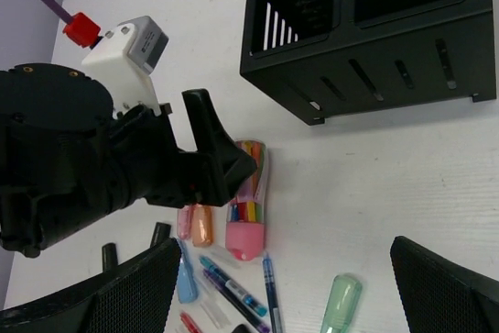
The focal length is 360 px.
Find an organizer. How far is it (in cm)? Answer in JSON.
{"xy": [374, 29], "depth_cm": 24.7}
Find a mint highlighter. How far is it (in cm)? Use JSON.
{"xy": [339, 317], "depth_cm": 34.1}
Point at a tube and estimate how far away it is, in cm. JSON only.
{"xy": [247, 205], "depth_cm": 39.3}
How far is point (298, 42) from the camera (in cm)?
27.6
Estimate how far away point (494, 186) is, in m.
0.307
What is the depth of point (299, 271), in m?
0.386
